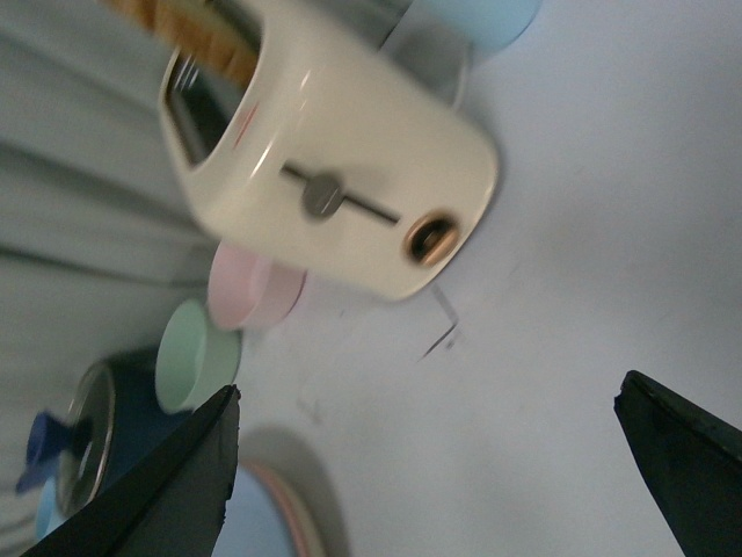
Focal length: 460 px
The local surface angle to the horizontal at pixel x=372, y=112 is 88 deg.
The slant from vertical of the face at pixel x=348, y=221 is 3 deg.
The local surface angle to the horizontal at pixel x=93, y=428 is 6 deg.
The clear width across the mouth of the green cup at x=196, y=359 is 105 millimetres.
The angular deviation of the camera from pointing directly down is 49 deg.
